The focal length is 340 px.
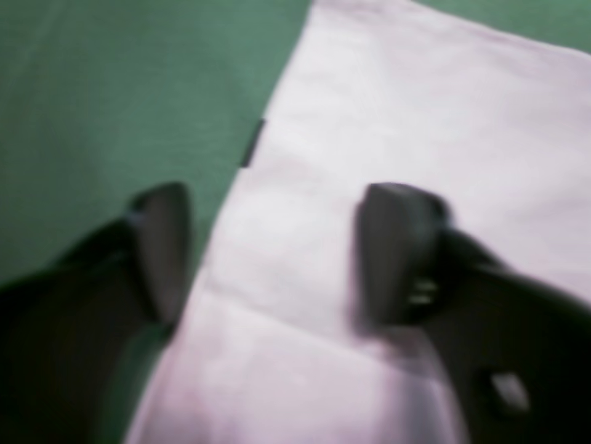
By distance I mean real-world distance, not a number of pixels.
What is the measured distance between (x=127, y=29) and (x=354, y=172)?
4.59 inches

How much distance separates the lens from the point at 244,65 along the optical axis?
0.134 metres

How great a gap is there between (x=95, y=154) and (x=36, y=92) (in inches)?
1.71

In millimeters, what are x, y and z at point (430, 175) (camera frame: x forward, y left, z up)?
(119, -46, 16)

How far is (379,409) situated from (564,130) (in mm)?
113

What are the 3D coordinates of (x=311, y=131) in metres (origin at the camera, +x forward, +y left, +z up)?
(0.125, -0.006, 0.033)

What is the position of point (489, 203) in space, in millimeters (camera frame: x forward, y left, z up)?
(115, -65, 6)

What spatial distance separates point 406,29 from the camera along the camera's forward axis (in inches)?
5.28

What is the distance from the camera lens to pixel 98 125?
13.1cm

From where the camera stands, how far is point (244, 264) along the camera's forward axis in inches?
4.44

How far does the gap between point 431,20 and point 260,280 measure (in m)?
0.121

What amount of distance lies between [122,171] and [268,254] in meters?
0.066

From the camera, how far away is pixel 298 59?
13.3 centimetres

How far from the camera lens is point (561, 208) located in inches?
4.48

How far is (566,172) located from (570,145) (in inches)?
0.42

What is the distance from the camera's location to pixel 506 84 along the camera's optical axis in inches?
4.95

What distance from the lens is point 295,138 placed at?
0.124 m

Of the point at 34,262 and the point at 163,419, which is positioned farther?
the point at 34,262

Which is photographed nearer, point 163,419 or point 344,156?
point 163,419

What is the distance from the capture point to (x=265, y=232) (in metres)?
0.116
